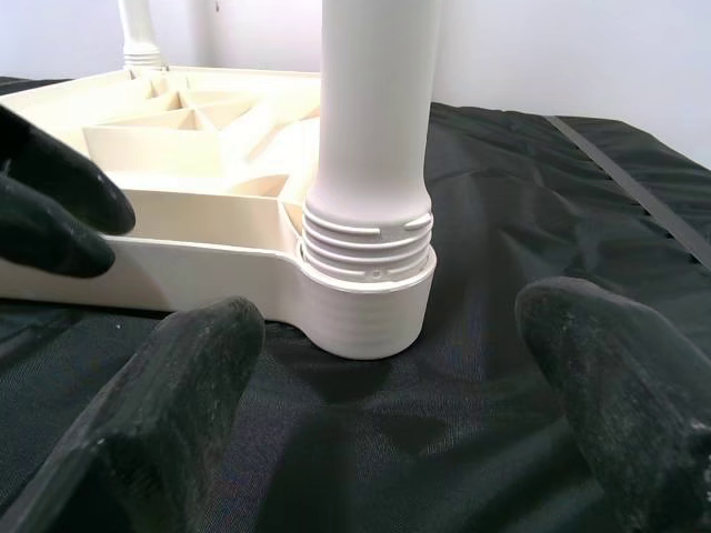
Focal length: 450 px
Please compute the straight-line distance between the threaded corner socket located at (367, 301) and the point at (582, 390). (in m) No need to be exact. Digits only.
0.08
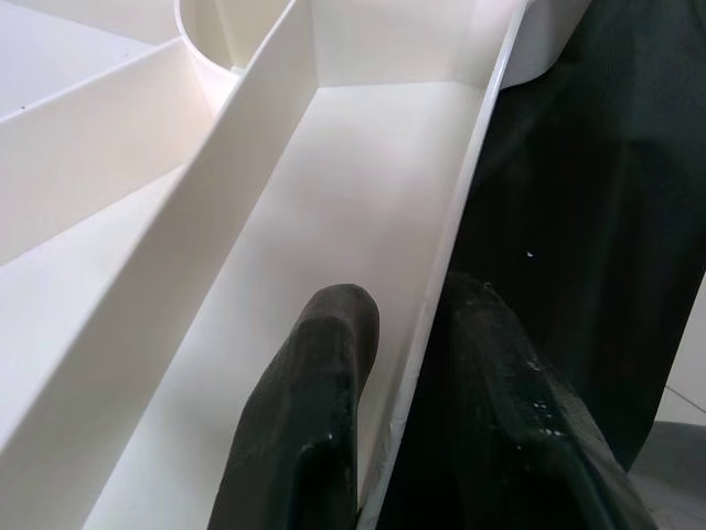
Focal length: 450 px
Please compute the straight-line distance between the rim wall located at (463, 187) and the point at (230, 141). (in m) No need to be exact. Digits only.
0.07
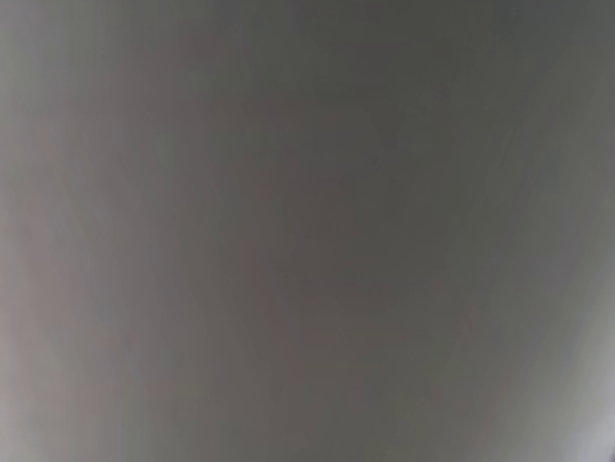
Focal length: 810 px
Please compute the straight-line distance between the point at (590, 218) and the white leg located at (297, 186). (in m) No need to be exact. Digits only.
0.02
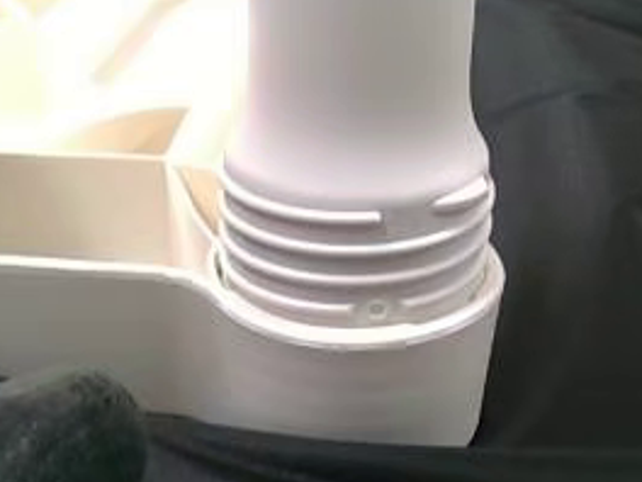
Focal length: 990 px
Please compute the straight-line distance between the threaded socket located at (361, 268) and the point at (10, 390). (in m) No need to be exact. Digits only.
0.07
